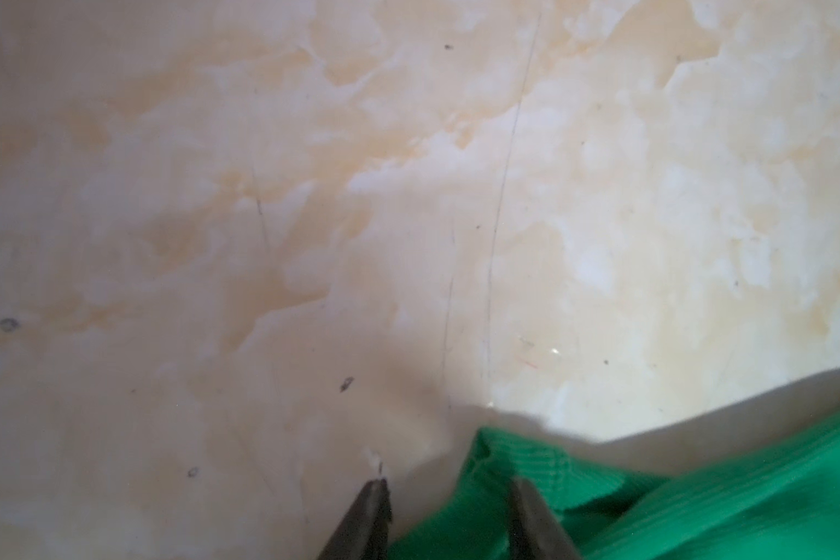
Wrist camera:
<question>Is the green fabric at column 817, row 529 on the left or right of the gripper as seen in the photo?</question>
<answer>Right</answer>
